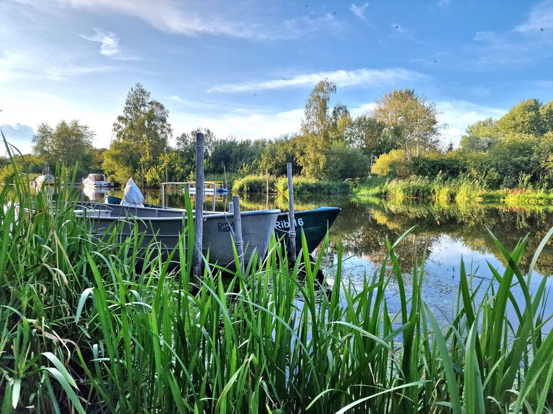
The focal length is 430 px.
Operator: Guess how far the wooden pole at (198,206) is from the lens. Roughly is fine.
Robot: approx. 483 cm
